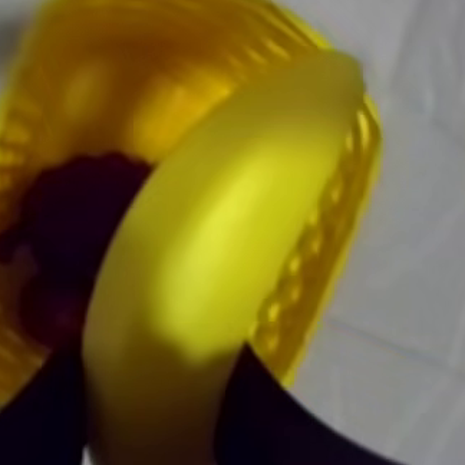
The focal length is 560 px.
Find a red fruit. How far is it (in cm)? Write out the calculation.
Location: (53, 310)
Opposite edges: (44, 343), (59, 280)
Size in pixels = sqrt((59 - 44)^2 + (343 - 280)^2) = 65 px
Actual size ≈ 3.5 cm
Distance from the camera = focal length * actual size / size in pixels = 560 * 3.5 / 65 = 30.2 cm
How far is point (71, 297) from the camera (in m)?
0.286
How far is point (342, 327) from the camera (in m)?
0.385
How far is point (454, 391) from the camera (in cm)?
43.3
